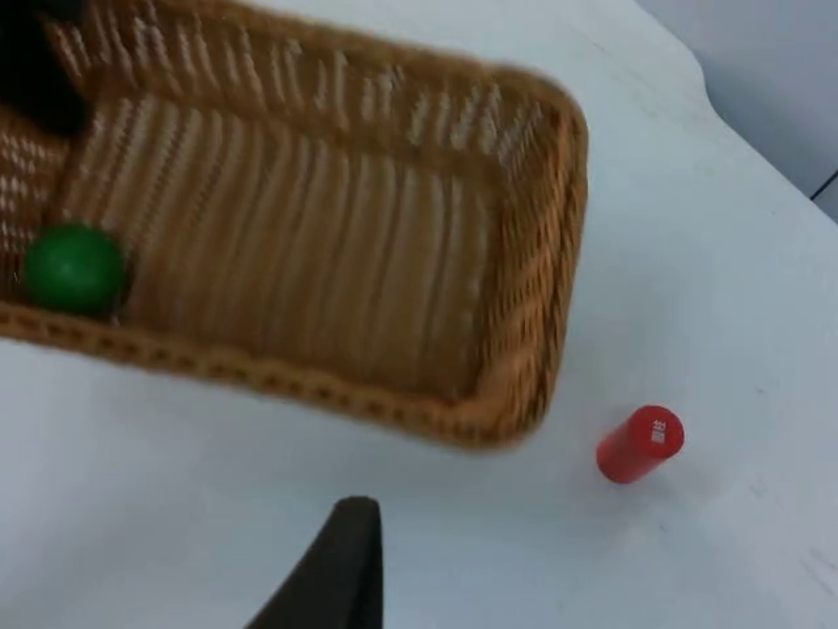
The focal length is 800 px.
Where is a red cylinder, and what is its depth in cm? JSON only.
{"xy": [647, 439], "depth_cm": 41.0}
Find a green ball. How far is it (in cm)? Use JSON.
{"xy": [73, 265], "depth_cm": 41.1}
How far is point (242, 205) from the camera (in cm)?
48.3
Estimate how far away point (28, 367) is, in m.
0.450
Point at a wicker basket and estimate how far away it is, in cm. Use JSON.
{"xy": [345, 212], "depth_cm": 49.1}
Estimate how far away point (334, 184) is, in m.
0.496
